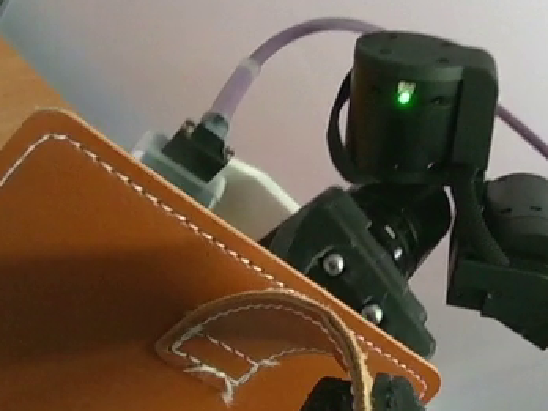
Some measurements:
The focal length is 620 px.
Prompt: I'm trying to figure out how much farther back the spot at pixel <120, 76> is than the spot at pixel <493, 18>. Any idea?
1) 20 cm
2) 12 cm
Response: 1

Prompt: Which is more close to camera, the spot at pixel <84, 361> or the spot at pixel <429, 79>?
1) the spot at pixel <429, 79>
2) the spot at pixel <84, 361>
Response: 2

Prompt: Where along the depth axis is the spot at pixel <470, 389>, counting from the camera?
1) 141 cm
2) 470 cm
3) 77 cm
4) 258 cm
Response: 3

